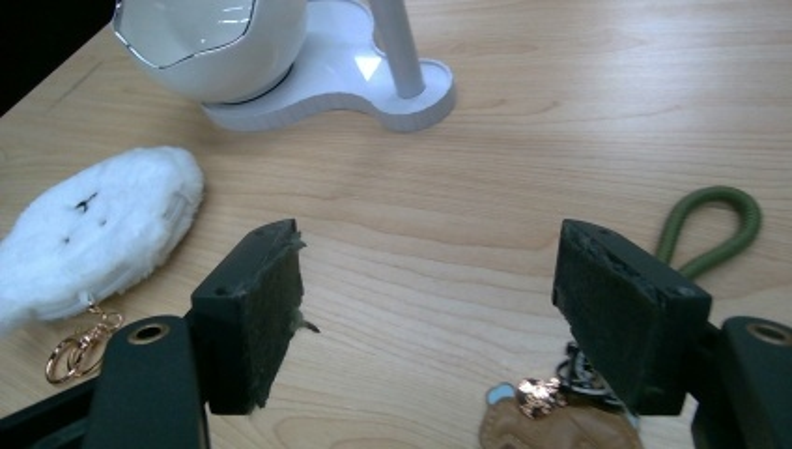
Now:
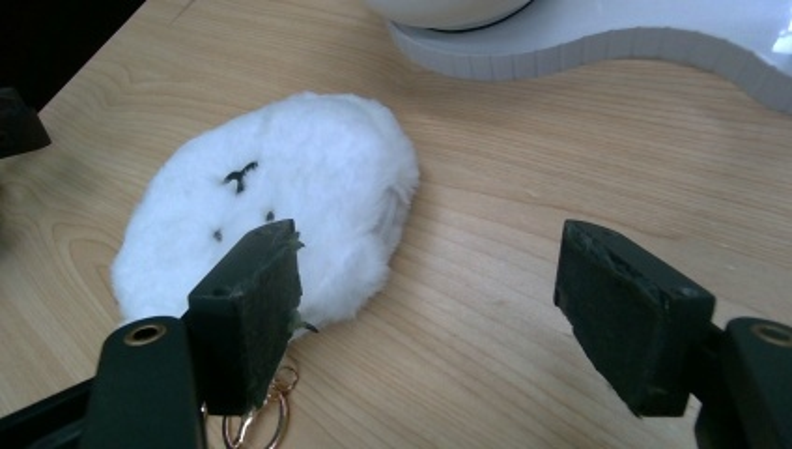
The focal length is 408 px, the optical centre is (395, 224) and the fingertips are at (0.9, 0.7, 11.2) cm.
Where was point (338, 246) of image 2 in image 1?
[137, 225]
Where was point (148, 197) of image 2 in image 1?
[16, 225]
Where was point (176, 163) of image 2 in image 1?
[38, 202]
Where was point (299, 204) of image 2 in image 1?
[121, 210]
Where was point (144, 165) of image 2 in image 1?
[16, 216]
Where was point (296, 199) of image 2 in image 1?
[119, 208]
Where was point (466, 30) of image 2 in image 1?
[243, 102]
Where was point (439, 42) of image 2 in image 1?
[227, 110]
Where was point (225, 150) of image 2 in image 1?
[75, 189]
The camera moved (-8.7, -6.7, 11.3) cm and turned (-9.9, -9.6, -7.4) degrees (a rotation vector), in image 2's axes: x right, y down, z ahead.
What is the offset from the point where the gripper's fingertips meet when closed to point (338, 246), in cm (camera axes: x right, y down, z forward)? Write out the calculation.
In image 1: (137, 225)
Lens distortion: small
With the camera's turn undone = (137, 225) rotated by (9.9, 9.6, 7.4) degrees = (226, 130)
Disparity in y = 130 - 246 = -116 px
Pixels from centre = 130 - 224 = -94 px
Depth = (focal length · move down - pixels from centre · move ahead) / disparity = (408 · (-6.7) - (-94) · 11.3) / (-116) = (-2733.6 - (-1062.2)) / (-116) = -1671.4 / (-116) = 14.4 cm
Right of the camera = (x - centre x) · depth / focal length = (338 - 395) · 14.4 / 408 = -2.0 cm
Down from the camera = (y - centre y) · depth / focal length = (246 - 224) · 14.4 / 408 = 0.8 cm
From the fingertips = (right, down, depth) - fingertips = (-2.0, 0.8, 14.4) - (0.9, 0.7, 11.2) = (-2.9, 0.1, 3.2) cm
Between the fingers? no
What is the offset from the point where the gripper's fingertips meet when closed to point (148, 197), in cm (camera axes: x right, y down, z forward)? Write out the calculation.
In image 1: (16, 225)
Lens distortion: small
With the camera's turn undone = (16, 225) rotated by (9.9, 9.6, 7.4) degrees = (127, 118)
Disparity in y = 118 - 197 = -79 px
Pixels from centre = 118 - 224 = -106 px
Depth = (focal length · move down - pixels from centre · move ahead) / disparity = (408 · (-6.7) - (-106) · 11.3) / (-79) = (-2733.6 - (-1197.8)) / (-79) = -1535.8 / (-79) = 19.4 cm
Right of the camera = (x - centre x) · depth / focal length = (148 - 395) · 19.4 / 408 = -11.7 cm
Down from the camera = (y - centre y) · depth / focal length = (197 - 224) · 19.4 / 408 = -1.3 cm
From the fingertips = (right, down, depth) - fingertips = (-11.7, -1.3, 19.4) - (0.9, 0.7, 11.2) = (-12.6, -2.0, 8.2) cm
Between the fingers? no
